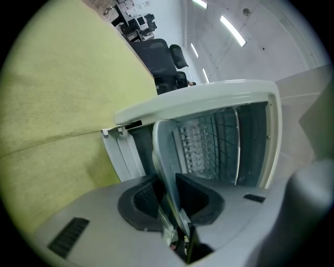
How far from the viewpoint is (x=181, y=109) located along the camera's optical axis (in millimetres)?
82

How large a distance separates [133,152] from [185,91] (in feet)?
0.336

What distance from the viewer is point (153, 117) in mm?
89

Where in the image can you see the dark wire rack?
(222, 137)

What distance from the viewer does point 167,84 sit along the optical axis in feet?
4.023

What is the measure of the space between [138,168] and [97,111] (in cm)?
10.3

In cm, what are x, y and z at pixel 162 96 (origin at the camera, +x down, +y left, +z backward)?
(-4.0, 0.6, -7.8)

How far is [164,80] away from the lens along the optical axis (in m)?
1.185

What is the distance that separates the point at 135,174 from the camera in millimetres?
101

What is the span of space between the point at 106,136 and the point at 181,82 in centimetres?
140.5

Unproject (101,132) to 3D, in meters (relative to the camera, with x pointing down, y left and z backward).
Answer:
(-0.002, 0.066, -0.066)

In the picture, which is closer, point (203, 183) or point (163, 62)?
point (203, 183)

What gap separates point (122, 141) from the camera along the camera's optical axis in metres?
0.092

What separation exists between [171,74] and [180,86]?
59.9 cm

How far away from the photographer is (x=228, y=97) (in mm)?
69

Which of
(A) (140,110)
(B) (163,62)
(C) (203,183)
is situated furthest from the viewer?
(B) (163,62)

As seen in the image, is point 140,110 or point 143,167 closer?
point 140,110

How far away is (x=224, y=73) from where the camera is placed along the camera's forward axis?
2.666m
